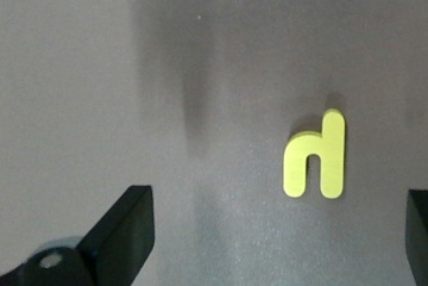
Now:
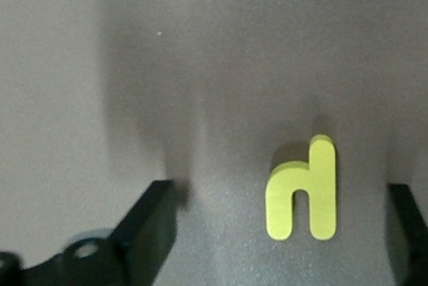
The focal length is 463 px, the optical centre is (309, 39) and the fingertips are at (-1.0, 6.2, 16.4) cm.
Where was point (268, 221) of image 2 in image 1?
[285, 180]
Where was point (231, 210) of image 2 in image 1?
[252, 171]
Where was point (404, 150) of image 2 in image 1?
[404, 126]
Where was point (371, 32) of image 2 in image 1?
[379, 23]
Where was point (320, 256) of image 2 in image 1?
[328, 214]
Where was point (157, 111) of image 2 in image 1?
[194, 83]
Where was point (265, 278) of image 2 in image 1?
[279, 232]
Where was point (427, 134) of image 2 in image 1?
[423, 112]
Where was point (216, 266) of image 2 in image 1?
[238, 220]
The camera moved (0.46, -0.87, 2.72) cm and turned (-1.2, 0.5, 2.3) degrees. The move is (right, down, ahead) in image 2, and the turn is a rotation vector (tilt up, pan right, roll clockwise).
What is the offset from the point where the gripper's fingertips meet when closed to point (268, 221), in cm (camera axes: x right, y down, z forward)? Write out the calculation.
Match in image 1: (285, 180)
Lens distortion: small
Without the rotation = (285, 180) rotated by (1.2, -0.5, -2.3) degrees = (287, 170)
Shift in y = 170 − 221 = -51 px
Pixels from centre = 170 − 39 = 131 px
Depth = (focal length × move down − pixels from centre × move ahead) / shift = (463 × (-0.87) − 131 × 2.72) / (-51) = (-402.81 − 356.32) / (-51) = -759.13 / (-51) = 14.9 cm
Right of the camera = (x − centre x) × depth / focal length = (268 − 309) × 14.9 / 463 = -1.3 cm
Down from the camera = (y − centre y) × depth / focal length = (221 − 39) × 14.9 / 463 = 5.9 cm
From the fingertips = (right, down, depth) − fingertips = (-1.3, 5.9, 14.9) − (-1.0, 6.2, 16.4) = (-0.3, -0.3, -1.5) cm
If I closed now, would that point be between the fingertips? yes
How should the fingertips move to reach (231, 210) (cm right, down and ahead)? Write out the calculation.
Match in image 1: (252, 171)
Lens distortion: small
Without the rotation = (252, 171) rotated by (1.2, -0.5, -2.3) degrees = (253, 163)
Shift in y = 163 − 210 = -47 px
Pixels from centre = 163 − 39 = 124 px
Depth = (focal length × move down − pixels from centre × move ahead) / shift = (463 × (-0.87) − 124 × 2.72) / (-47) = (-402.81 − 337.28) / (-47) = -740.09 / (-47) = 15.7 cm
Right of the camera = (x − centre x) × depth / focal length = (231 − 309) × 15.7 / 463 = -2.6 cm
Down from the camera = (y − centre y) × depth / focal length = (210 − 39) × 15.7 / 463 = 5.8 cm
From the fingertips = (right, down, depth) − fingertips = (-2.6, 5.8, 15.7) − (-1.0, 6.2, 16.4) = (-1.6, -0.4, -0.7) cm
If I closed now, would that point be between the fingertips? yes
